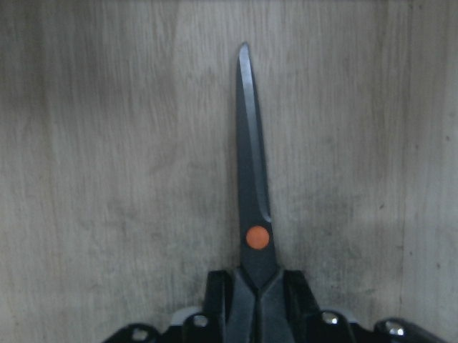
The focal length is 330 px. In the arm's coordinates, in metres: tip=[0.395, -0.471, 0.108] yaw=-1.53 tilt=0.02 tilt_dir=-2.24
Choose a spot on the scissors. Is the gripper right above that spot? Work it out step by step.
Scissors: at (262, 303)
Spot straight below the gripper: (255, 292)
Error right in the picture ≈ 0.002 m
Error up in the picture ≈ 0.004 m
Picture right, in the arm's axes = (cos(yaw), sin(yaw)) = (cos(-1.53), sin(-1.53)) = (0.041, -0.999)
Picture up, in the arm's axes = (-sin(yaw), cos(yaw)) = (0.999, 0.041)
Move = error right × picture right + error up × picture up = 0.002 × (0.041, -0.999) + 0.004 × (0.999, 0.041) = (0.004, -0.002) m
Goal = tip + move = (0.395, -0.471) + (0.004, -0.002) = (0.399, -0.473) m
Distance to move = √(0.004² + (-0.002)²) = 0.004 m
Lined up (within 0.02 m)? 0.004 < 0.02, so yes
